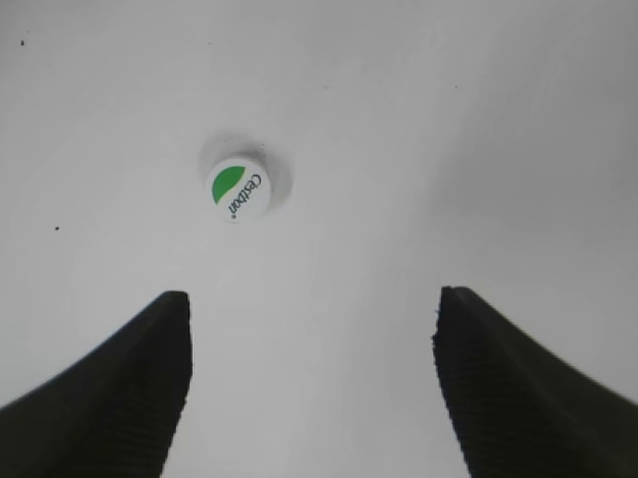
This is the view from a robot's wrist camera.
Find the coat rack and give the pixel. This photo doesn't show any coat rack.
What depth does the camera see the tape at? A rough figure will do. This photo doesn't show any tape.
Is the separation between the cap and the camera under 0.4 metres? yes
